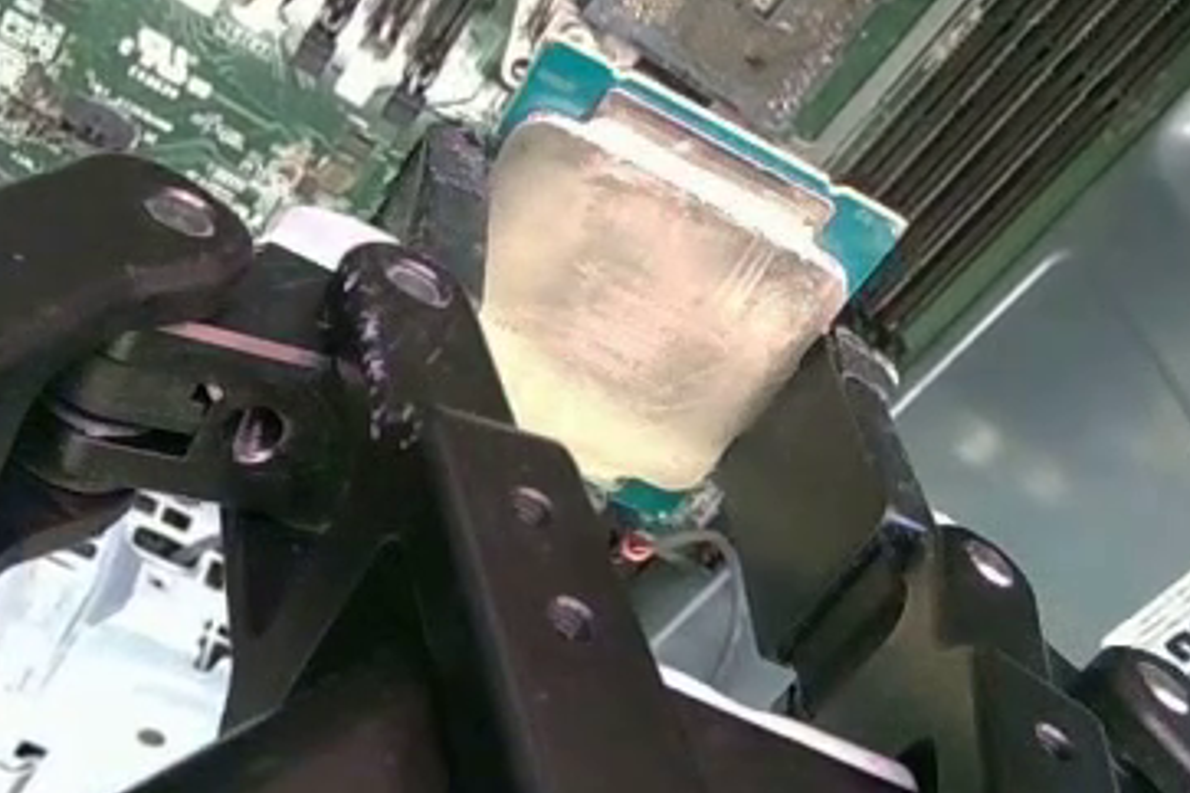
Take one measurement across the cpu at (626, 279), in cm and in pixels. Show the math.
True span ≈ 4.0 cm
Opposite edges: (487, 199), (788, 373)
Span in the image = sqrt((788 - 487)^2 + (373 - 199)^2) = 348 px
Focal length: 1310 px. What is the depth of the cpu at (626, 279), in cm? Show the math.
Depth = focal length * true span / span in the image = 1310 * 4.0 / 348 = 15.1 cm
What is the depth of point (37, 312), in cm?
8.6
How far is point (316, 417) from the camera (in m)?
0.108
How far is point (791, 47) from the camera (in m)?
0.268
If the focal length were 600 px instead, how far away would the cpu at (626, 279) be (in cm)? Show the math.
Depth = focal length * true span / span in the image = 600 * 4.0 / 348 = 6.9 cm
